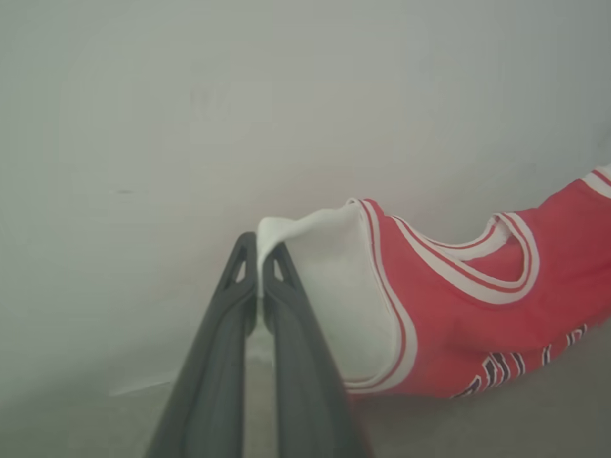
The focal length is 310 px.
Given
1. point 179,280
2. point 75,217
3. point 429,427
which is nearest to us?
point 429,427

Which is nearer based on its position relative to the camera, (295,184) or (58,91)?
(58,91)

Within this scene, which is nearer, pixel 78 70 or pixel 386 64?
pixel 78 70

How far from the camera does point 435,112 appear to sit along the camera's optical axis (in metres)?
0.425

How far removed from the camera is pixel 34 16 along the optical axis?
254mm

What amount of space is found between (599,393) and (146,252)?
504 mm

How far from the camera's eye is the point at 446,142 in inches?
17.81

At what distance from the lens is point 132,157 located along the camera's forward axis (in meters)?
0.343

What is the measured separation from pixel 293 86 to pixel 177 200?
200mm

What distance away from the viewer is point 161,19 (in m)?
0.290

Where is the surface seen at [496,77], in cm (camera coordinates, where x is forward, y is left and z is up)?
(42.6, -25.2, 20.1)

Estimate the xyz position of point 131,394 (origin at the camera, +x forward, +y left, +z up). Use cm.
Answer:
(29.2, 17.3, -16.6)

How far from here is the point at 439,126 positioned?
17.18 inches

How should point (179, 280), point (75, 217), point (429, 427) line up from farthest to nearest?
point (179, 280)
point (75, 217)
point (429, 427)

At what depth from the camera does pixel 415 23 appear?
36.4cm

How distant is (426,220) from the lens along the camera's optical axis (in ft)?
1.671

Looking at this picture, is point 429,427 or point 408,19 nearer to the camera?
point 429,427

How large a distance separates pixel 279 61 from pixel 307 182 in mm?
153

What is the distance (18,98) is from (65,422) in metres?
0.332

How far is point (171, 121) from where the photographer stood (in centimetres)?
33.7

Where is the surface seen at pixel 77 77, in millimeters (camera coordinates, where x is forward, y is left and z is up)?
(290, 238, 159)

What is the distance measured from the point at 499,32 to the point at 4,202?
64.4 cm
